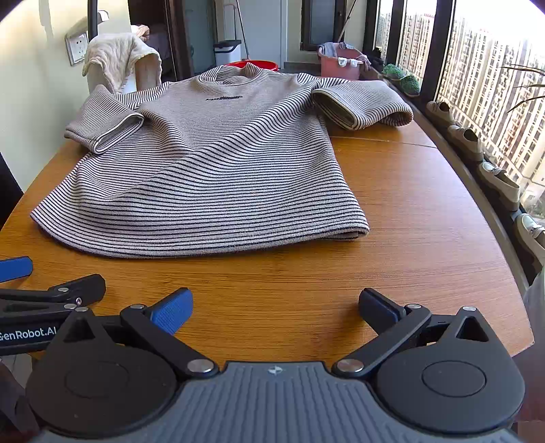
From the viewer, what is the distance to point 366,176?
232 millimetres

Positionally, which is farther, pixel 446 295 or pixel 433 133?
pixel 433 133

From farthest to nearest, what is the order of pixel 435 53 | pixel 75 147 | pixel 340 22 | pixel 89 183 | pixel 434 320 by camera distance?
pixel 340 22 > pixel 435 53 > pixel 75 147 > pixel 89 183 > pixel 434 320

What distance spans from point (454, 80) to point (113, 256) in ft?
4.922

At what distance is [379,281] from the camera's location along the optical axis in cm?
16.0

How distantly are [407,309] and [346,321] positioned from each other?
0.061 meters

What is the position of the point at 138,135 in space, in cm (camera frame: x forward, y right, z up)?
(28.4, -18.1, 12.6)

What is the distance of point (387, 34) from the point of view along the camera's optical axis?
5.178 feet

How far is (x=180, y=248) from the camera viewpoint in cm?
16.9

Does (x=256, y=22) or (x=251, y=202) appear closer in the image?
(x=251, y=202)

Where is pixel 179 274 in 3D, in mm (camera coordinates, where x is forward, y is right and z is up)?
(163, -65, -30)

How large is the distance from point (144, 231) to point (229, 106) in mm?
228

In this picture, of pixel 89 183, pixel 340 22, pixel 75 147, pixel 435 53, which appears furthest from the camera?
pixel 340 22

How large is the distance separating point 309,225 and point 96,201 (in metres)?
0.186

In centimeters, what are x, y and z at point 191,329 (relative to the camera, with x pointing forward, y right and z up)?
(13.9, -5.0, -5.9)

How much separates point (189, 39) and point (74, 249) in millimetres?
1893

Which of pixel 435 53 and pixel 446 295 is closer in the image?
pixel 446 295

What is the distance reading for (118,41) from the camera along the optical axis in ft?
1.248

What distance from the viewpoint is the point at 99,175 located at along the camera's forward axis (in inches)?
9.11

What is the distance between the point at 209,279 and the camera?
16.1 cm

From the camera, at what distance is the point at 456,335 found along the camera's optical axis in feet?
0.203

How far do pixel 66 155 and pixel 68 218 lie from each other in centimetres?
19.5

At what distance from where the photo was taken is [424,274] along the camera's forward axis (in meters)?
0.162
